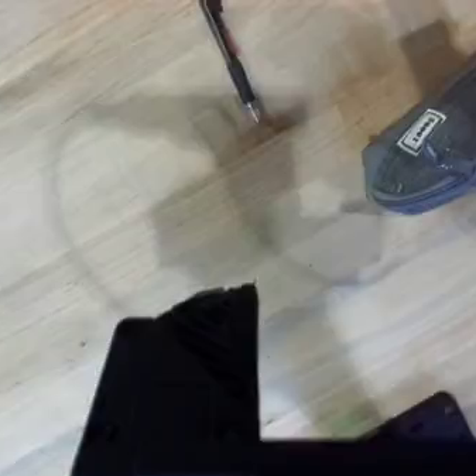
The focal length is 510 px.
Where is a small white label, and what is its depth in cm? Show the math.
Pixel: (415, 136)
Edge pixels: (406, 150), (435, 112)
Size in pixels = sqrt((435 - 406)^2 + (150 - 112)^2) = 48 px
Real size ≈ 3.8 cm
Depth = focal length * real size / size in pixels = 510 * 3.8 / 48 = 40.4 cm
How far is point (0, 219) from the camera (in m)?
0.421
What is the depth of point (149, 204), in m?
0.433
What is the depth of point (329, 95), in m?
0.433
